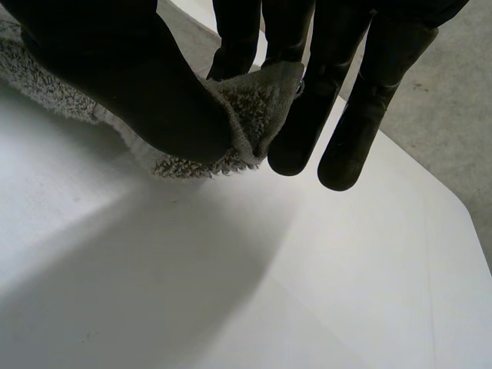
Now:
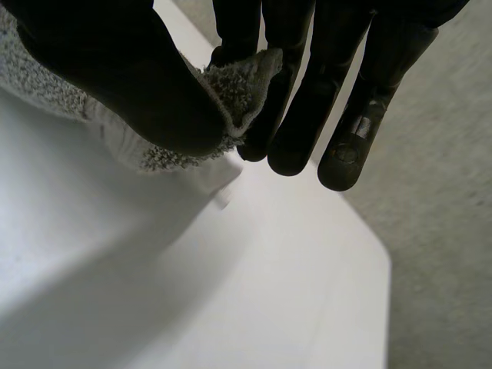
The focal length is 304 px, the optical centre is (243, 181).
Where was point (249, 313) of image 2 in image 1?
[355, 262]
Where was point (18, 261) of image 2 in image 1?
[76, 200]
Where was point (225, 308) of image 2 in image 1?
[328, 257]
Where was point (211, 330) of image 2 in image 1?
[321, 282]
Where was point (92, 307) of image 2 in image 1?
[179, 256]
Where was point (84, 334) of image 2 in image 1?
[177, 288]
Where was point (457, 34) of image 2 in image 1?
out of view
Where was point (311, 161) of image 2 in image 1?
hidden
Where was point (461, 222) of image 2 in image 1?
out of view
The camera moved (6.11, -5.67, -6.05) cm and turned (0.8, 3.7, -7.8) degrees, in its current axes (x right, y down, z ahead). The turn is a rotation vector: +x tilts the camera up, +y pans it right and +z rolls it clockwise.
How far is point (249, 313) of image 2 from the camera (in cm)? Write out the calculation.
Same point in image 1: (355, 262)
Lens distortion: small
Without the rotation = (355, 262) rotated by (-0.8, -3.7, 7.8) degrees = (322, 278)
Parallax in x = 322 - 249 = 73 px
Pixels from centre = 322 - 243 = 79 px
Depth = (focal length * move right - pixels from centre * move ahead) / parallax = (304 * 6.11 - 79 * (-6.05)) / 73 = (1857.44 - (-477.95)) / 73 = 2335.39 / 73 = 32.0 cm
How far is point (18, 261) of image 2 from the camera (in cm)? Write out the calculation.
Same point in image 1: (76, 200)
Lens distortion: small
Without the rotation = (76, 200) rotated by (-0.8, -3.7, 7.8) degrees = (48, 180)
Parallax in y = 180 - 261 = -81 px
Pixels from centre = 180 - 181 = -1 px
Depth = (focal length * move down - pixels from centre * move ahead) / parallax = (304 * (-5.67) - (-1) * (-6.05)) / (-81) = (-1723.68 - 6.05) / (-81) = -1729.73 / (-81) = 21.4 cm
